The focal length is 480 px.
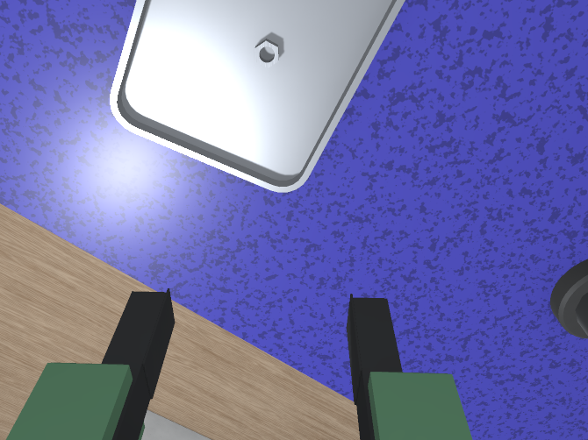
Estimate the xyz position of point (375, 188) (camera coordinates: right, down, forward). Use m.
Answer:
(0.068, -0.026, 0.405)

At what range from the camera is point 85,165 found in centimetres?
39.3

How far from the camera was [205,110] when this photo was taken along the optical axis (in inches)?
14.44

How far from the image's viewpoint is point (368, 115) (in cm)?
37.3

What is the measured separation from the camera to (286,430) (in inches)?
79.56

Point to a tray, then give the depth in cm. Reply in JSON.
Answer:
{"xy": [233, 97], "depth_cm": 36.2}

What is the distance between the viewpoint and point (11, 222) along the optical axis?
1.495 meters

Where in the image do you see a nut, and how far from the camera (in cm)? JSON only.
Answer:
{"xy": [261, 60], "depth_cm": 34.0}

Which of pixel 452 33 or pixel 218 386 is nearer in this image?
pixel 452 33

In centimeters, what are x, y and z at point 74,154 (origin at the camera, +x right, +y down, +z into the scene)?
(-17.6, -5.2, 38.8)

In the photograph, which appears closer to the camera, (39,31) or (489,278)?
(39,31)

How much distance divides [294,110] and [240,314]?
0.212 metres

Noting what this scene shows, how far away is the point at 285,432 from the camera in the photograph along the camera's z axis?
2027 millimetres

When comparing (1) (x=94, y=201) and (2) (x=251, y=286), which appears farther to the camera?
(2) (x=251, y=286)

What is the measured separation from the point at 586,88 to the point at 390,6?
16.4 cm

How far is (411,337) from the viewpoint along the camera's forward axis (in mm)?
491

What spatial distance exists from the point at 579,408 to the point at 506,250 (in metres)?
0.255

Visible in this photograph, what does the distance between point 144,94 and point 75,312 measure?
1532mm

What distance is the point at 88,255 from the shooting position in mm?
1561
